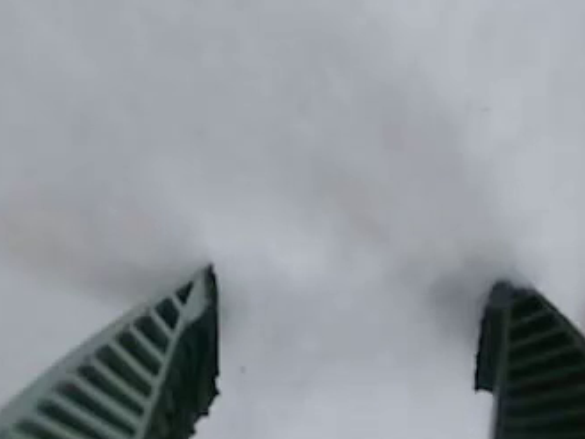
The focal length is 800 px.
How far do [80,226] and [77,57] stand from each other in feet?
0.10

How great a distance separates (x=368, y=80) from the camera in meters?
0.12

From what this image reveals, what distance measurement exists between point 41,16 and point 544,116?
0.264 feet

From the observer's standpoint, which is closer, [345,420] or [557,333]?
[557,333]

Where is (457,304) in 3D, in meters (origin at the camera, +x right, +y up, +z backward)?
(0.029, -0.015, -0.144)

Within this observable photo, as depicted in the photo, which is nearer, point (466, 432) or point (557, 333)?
point (557, 333)

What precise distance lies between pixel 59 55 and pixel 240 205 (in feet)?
0.12

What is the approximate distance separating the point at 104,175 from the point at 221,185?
0.02 meters

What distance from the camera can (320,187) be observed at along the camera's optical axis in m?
0.13

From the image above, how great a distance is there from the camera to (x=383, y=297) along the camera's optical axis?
14.3 cm

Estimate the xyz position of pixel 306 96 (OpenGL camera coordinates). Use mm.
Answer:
(2, 19, -126)

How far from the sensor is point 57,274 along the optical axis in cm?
14.0

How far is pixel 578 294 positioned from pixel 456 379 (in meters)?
0.03

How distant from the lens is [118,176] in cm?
13.2

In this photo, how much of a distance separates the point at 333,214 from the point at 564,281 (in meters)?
0.04

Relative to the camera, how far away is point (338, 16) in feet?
0.40

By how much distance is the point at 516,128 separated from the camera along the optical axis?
0.13m

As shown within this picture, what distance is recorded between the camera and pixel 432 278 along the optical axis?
0.464ft

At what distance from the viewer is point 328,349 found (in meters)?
0.15

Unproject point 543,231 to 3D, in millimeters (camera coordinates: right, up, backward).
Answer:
(42, -2, -138)
